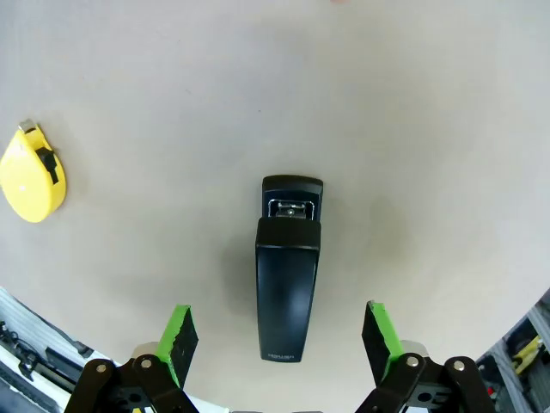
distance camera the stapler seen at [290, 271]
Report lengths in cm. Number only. 13.1
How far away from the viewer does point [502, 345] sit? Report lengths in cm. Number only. 121.8
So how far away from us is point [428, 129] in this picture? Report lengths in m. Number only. 0.148
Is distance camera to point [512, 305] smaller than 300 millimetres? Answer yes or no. yes
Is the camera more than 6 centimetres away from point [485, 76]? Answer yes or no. yes
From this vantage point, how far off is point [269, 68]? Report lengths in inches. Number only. 5.6
